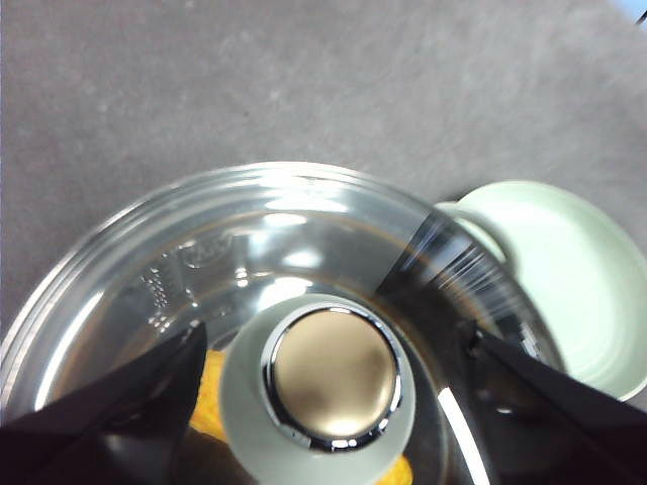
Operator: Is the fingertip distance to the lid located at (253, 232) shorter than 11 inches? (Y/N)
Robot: Y.
